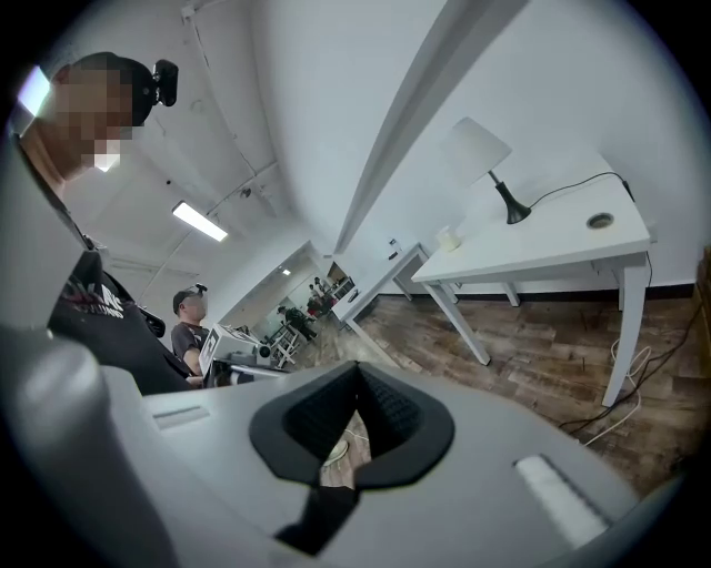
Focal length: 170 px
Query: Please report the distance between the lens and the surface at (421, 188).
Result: Approx. 1.017 m
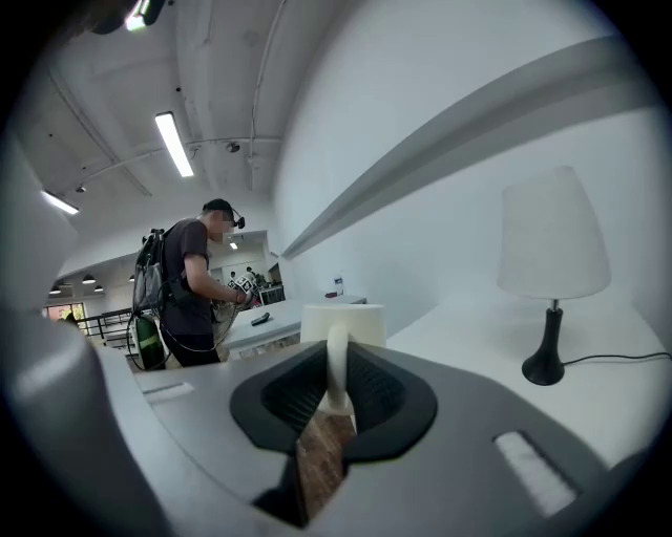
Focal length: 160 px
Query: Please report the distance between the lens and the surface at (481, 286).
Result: Approx. 0.489 m
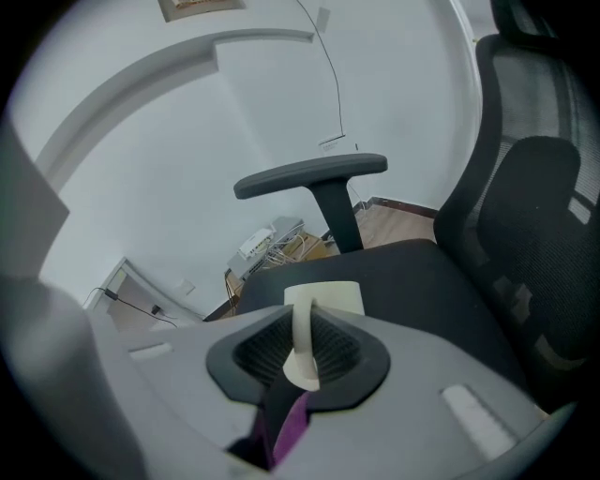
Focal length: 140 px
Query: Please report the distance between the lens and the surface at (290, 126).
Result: Approx. 0.678 m
